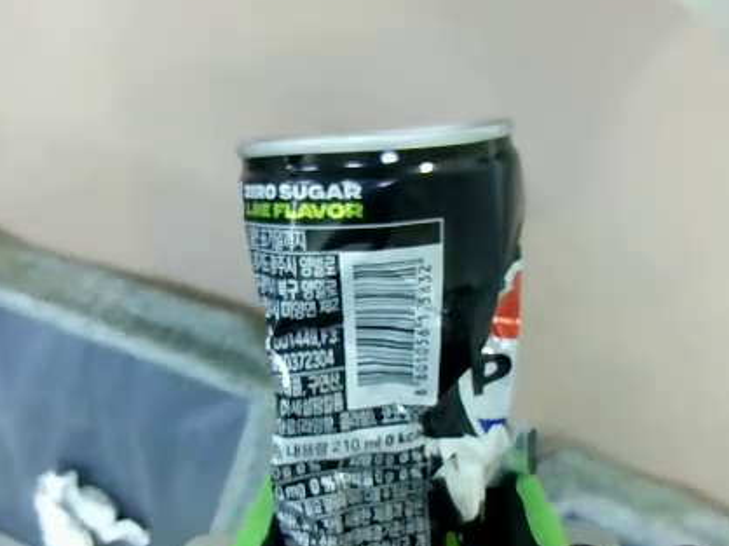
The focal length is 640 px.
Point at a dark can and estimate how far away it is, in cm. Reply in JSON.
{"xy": [386, 232], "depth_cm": 10.0}
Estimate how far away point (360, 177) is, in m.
0.10
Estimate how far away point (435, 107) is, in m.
0.31
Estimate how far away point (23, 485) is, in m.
0.35
